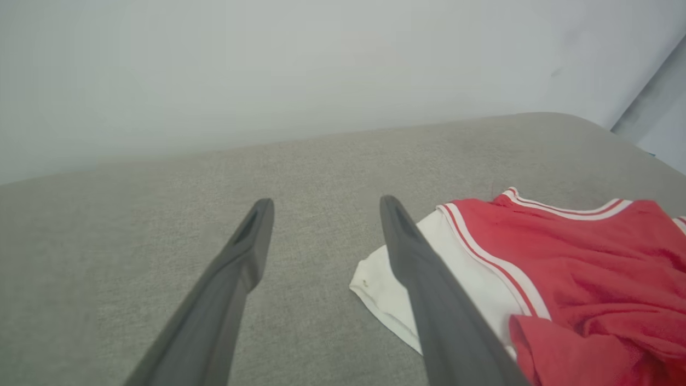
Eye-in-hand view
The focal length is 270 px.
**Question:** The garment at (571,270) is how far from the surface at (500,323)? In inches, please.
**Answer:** About 2.9 in

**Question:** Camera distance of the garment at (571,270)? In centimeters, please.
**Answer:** About 20.5 cm

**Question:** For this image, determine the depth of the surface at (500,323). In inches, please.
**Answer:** About 7.5 in

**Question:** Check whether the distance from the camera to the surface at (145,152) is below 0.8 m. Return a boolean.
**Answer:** True

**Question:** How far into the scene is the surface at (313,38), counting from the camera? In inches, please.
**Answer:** About 17.0 in

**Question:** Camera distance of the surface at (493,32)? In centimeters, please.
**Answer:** About 53.3 cm

